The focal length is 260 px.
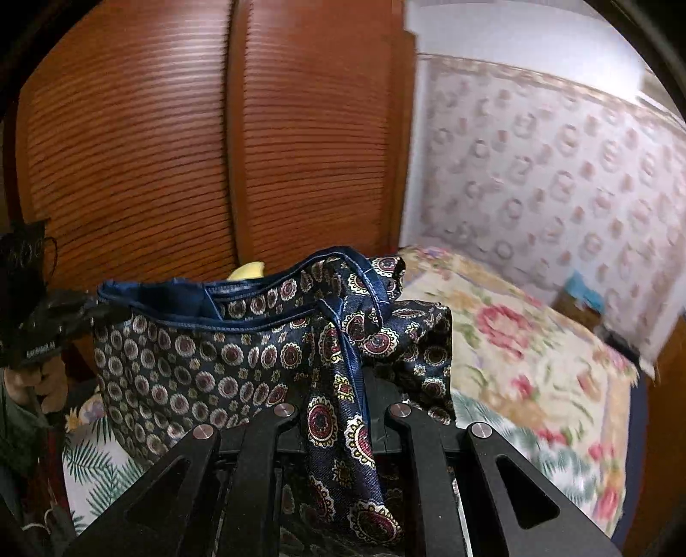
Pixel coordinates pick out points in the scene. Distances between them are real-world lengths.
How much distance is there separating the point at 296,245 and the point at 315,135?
40.1 centimetres

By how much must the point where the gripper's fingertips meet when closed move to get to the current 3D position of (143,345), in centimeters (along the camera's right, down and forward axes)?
(-16.3, 0.7, 4.2)

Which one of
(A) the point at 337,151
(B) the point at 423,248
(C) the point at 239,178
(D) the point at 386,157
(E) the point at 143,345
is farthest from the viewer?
(B) the point at 423,248

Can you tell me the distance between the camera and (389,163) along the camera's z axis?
3.584 ft

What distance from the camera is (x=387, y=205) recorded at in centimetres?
121.6

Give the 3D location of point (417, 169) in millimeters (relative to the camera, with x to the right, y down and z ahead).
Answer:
(570, -940, 1856)

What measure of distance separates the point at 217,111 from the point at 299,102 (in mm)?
266

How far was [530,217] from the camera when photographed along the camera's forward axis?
136.8 cm

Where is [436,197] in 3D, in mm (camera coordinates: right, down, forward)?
(697, -705, 1840)

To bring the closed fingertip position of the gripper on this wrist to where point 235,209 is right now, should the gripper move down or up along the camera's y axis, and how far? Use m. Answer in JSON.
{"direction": "up", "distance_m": 0.286}

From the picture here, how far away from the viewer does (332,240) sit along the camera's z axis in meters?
1.071

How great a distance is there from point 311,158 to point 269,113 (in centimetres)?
22.7

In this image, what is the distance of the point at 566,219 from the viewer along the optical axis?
1.178m

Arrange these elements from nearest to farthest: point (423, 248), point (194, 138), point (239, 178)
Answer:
point (194, 138)
point (239, 178)
point (423, 248)

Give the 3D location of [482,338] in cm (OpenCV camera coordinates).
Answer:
(46.8, 15.4, 80.8)

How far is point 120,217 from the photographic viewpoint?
518 mm

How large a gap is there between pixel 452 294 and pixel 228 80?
3.516 ft

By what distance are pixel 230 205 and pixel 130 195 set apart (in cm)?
32.2

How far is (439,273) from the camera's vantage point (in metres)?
1.129

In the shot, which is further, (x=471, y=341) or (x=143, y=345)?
(x=471, y=341)

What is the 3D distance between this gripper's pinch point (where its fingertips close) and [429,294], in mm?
930

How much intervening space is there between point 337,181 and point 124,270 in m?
0.794

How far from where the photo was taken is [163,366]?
16.9 cm

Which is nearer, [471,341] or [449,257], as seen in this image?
[471,341]

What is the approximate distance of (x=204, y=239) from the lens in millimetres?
738

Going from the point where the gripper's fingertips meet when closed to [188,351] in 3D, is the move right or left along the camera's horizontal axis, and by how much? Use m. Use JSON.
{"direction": "left", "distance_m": 0.112}

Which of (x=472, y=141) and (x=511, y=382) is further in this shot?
(x=472, y=141)
